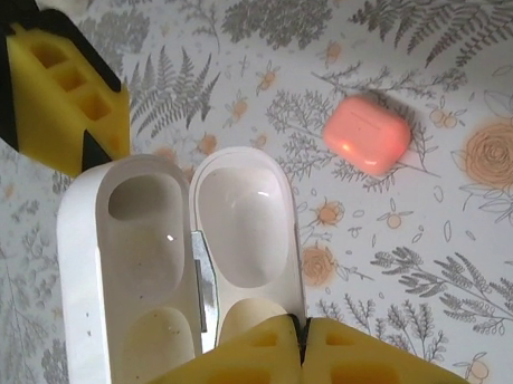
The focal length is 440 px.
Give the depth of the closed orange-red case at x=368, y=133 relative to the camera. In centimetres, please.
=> The camera is 29 centimetres from the closed orange-red case at x=368, y=133.
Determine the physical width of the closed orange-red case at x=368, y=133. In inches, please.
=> I'd put it at 2 inches.
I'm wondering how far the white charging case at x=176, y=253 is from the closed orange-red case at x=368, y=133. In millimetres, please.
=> About 220 millimetres, straight-line.
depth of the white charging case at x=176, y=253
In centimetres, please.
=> 9 centimetres or so.
